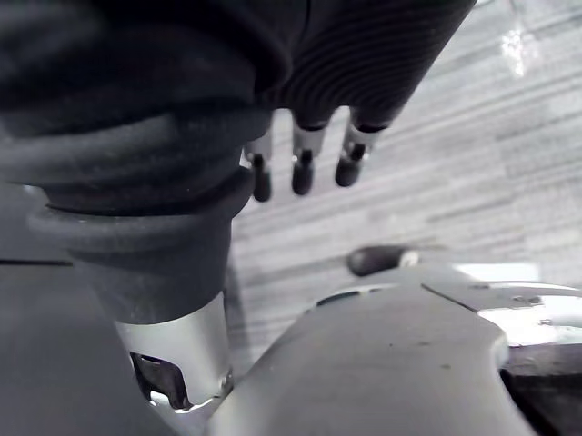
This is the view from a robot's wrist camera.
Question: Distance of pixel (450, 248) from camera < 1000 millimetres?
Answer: Yes

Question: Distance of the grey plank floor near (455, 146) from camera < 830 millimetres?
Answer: Yes

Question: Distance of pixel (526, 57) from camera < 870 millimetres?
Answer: Yes

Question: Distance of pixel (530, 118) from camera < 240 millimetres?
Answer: No

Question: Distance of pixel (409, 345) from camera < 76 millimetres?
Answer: No

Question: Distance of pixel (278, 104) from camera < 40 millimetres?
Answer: No

